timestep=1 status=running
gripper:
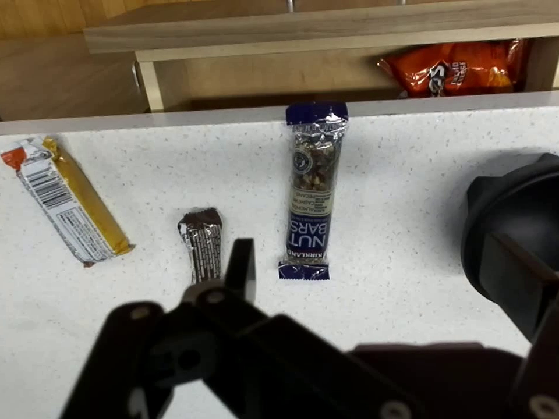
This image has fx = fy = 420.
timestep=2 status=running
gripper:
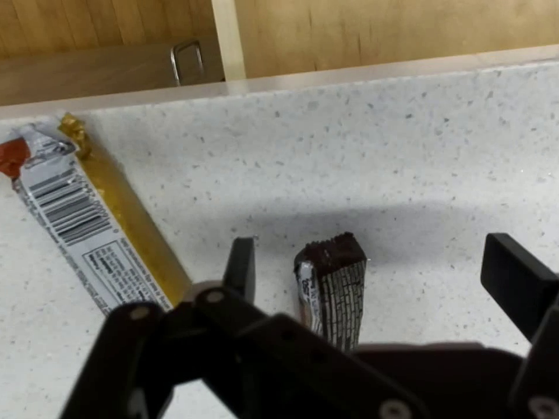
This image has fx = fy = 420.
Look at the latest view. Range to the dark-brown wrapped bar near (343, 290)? 8.0 inches
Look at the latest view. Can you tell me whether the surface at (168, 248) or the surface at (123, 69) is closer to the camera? the surface at (168, 248)
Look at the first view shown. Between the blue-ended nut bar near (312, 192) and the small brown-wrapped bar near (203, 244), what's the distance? 4.1 inches
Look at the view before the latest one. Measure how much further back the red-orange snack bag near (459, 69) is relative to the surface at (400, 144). 2.3 inches
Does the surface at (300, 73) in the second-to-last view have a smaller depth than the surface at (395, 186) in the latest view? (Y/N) N
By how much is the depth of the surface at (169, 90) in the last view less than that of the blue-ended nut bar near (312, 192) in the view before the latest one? 4.6 inches
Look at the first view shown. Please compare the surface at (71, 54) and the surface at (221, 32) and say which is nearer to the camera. the surface at (221, 32)
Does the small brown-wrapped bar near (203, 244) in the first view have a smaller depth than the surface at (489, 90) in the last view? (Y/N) N
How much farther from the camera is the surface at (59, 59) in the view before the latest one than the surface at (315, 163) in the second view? 23.1 inches
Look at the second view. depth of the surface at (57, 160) 7.3 inches
